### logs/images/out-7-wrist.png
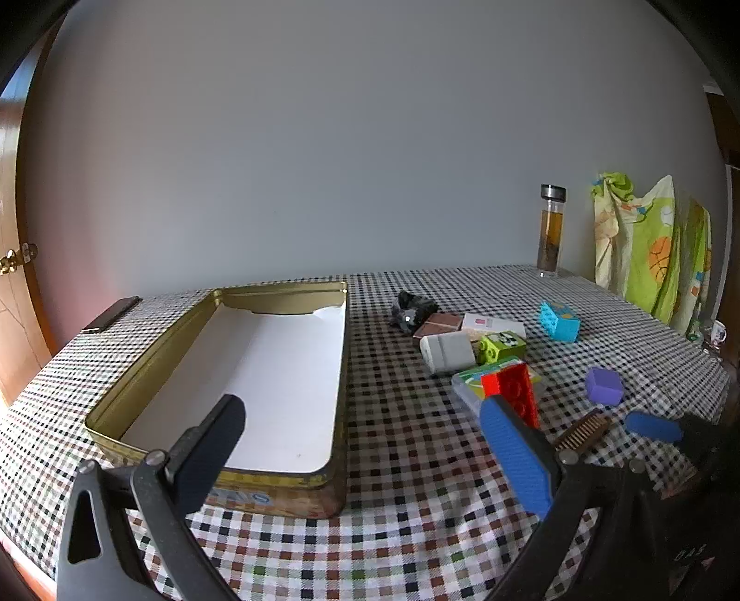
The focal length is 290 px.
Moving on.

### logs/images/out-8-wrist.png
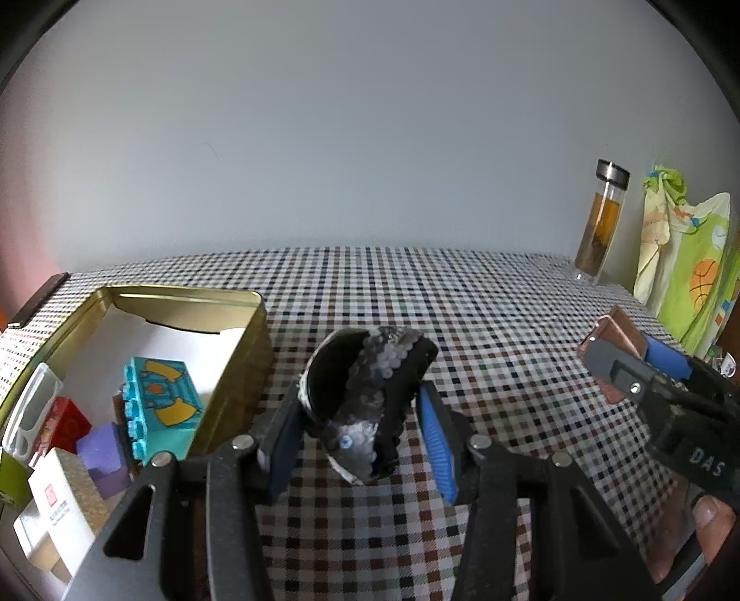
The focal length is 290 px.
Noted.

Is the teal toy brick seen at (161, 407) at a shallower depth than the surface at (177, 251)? Yes.
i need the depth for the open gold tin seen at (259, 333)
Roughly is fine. 0.17 metres.
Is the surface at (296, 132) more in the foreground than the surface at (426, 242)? Yes.
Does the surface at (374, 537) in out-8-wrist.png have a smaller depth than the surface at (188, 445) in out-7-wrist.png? No.
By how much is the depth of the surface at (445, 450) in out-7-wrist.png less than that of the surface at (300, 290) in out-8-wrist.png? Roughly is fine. 0.11 metres.
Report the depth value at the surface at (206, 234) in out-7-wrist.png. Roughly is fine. 0.50 metres.
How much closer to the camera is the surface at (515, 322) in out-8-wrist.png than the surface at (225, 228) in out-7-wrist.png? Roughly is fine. 0.24 metres.
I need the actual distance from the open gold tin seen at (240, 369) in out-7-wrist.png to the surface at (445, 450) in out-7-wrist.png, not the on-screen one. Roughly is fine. 0.21 metres.
